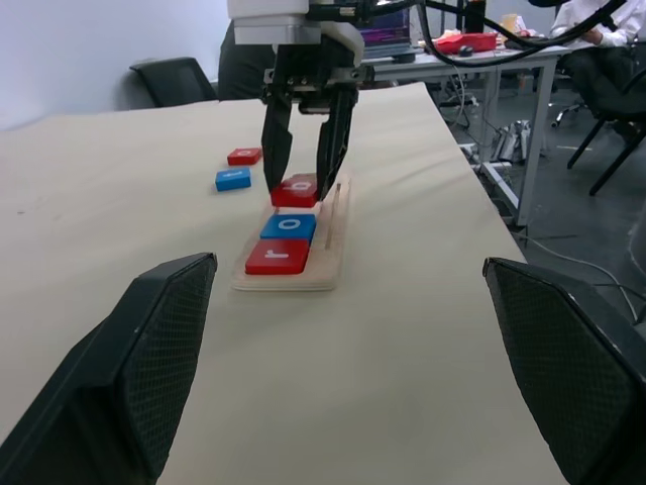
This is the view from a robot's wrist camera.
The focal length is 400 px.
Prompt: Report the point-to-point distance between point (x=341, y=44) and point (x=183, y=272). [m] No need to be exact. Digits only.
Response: 0.20

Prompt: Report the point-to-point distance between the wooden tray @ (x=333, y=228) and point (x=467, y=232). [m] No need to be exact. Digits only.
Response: 0.09

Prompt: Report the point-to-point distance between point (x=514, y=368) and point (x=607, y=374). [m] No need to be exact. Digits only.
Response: 0.03

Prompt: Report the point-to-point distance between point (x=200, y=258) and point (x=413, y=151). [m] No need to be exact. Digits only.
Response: 0.37

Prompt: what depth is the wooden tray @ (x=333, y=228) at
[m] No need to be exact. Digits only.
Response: 0.28

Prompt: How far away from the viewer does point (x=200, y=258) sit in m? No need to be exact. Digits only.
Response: 0.09

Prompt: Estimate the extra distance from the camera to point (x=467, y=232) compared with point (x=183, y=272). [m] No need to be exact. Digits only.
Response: 0.19

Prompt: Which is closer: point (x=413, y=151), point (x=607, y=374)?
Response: point (x=607, y=374)

